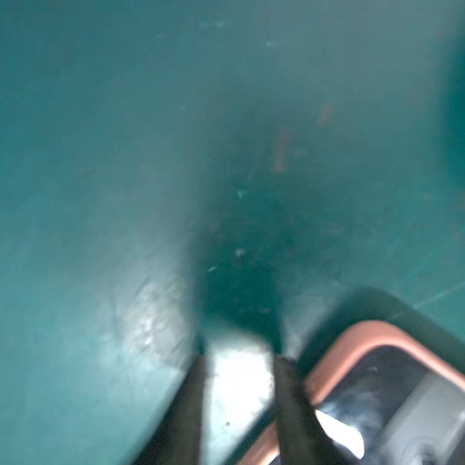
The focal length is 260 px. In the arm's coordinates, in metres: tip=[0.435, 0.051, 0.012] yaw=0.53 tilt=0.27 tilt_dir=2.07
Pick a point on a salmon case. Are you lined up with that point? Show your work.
Salmon case: at (396, 403)
Where the gripper would land: (241, 371)
Gap right in the image ≈ 0.053 m
Gap up in the image ≈ -0.008 m
Image right, in the arm's axes = (cos(yaw), sin(yaw)) = (cos(0.53), sin(0.53)) = (0.863, 0.506)
Image up, in the arm's axes = (-sin(yaw), cos(yaw)) = (-0.506, 0.863)
Move = gap right * image right + gap up * image up = 0.053 * (0.863, 0.506) + (-0.008) * (-0.506, 0.863) = (0.050, 0.020) m
New position = tip + move = (0.435, 0.051) + (0.050, 0.020) = (0.485, 0.071) m
Length of the move = sqrt(0.050^2 + 0.020^2) = 0.054 m
Lined up (within 0.02 m)? 0.054 >= 0.02, so no
